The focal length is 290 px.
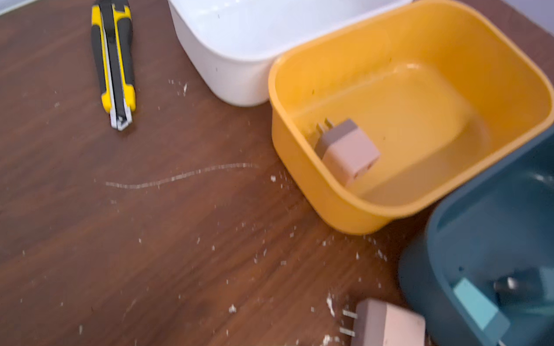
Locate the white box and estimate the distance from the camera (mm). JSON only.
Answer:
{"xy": [203, 50], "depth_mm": 286}

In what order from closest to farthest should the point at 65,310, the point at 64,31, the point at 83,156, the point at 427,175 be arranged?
the point at 65,310 < the point at 83,156 < the point at 427,175 < the point at 64,31

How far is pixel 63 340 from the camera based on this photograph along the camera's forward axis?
0.614ft

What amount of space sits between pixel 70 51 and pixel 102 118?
9.4 centimetres

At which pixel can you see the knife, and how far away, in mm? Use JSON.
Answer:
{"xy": [112, 58], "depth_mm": 308}

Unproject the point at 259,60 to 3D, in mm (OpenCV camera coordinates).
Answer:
(-16, -84, 268)

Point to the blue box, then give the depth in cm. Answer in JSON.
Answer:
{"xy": [426, 263], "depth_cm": 20.0}

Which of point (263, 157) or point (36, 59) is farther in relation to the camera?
point (36, 59)

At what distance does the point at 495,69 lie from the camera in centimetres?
33.3

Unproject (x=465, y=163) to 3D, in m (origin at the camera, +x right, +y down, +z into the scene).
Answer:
(0.188, -0.006, 0.314)

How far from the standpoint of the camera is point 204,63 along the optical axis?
0.29m

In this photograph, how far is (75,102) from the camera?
29.3cm

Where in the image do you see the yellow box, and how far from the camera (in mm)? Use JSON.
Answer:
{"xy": [299, 94], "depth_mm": 312}

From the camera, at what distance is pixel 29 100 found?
28.7cm

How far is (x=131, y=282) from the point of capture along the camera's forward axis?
0.705 ft

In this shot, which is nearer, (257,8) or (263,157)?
(263,157)

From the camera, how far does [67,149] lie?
10.48 inches

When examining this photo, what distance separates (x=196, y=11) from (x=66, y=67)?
0.15m

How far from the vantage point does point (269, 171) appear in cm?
28.5

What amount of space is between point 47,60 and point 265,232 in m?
0.28

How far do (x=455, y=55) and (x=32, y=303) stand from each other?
1.498 ft
